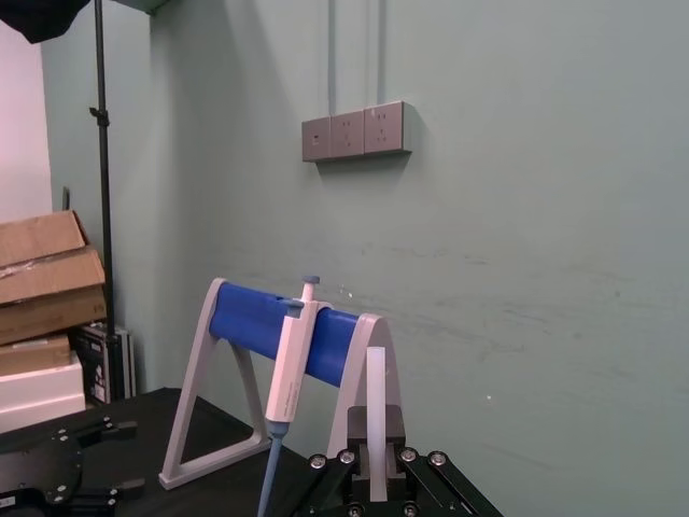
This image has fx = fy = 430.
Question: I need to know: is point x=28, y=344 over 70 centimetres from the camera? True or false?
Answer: true

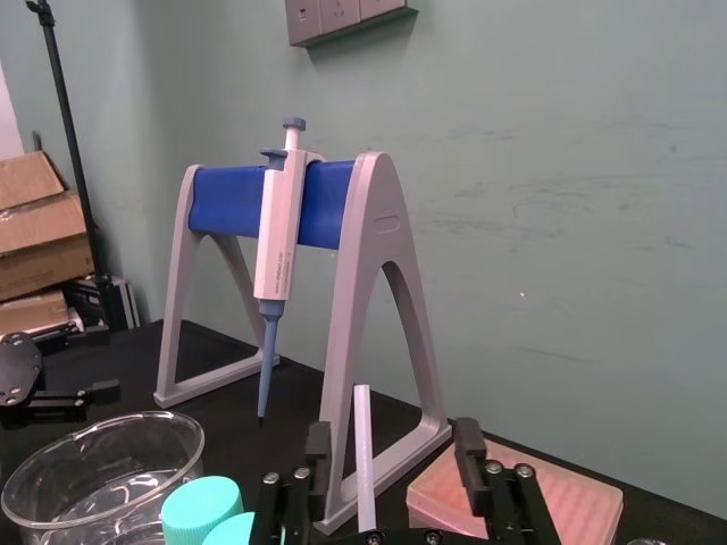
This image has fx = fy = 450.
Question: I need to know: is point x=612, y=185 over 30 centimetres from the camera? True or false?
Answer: true

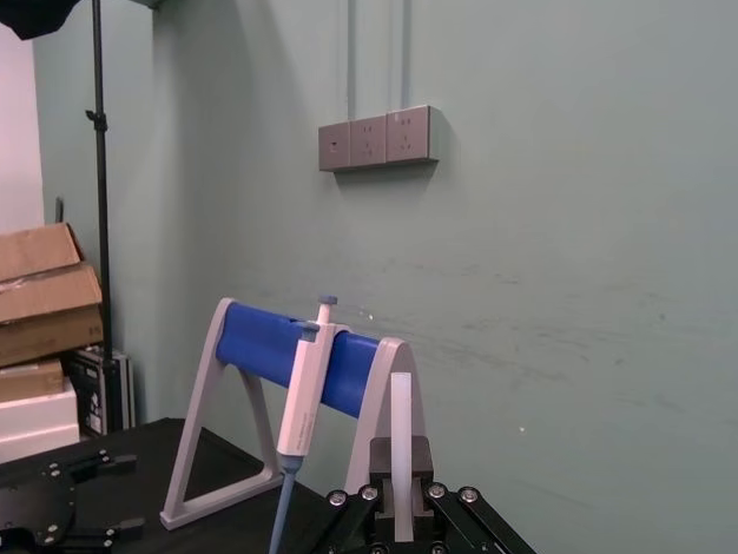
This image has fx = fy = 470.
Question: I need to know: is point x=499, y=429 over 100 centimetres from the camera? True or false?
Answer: false

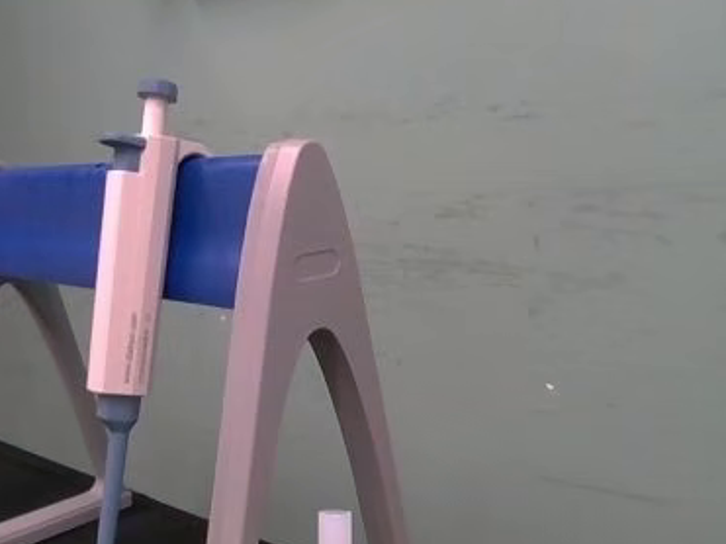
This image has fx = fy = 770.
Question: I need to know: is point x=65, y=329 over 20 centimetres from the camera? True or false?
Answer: true

